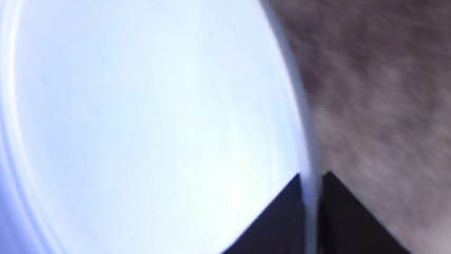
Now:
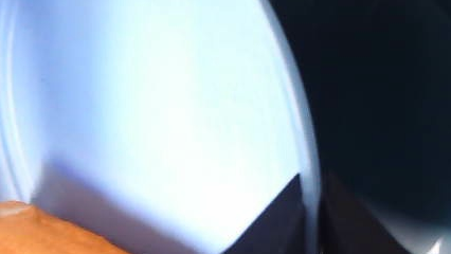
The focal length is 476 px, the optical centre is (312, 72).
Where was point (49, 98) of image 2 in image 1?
out of view
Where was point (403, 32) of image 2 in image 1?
out of view
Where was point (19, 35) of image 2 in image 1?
out of view
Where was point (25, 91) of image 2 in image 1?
out of view
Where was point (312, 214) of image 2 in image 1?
on the gripper
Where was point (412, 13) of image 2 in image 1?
out of view
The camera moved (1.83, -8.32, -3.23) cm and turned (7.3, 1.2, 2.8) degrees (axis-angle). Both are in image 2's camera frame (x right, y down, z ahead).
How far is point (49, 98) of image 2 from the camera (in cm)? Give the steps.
Same point in image 1: out of view, so can't triangulate
Depth ≈ 19.0 cm
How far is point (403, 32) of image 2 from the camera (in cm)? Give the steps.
Same point in image 1: out of view, so can't triangulate
Depth ≈ 18.4 cm
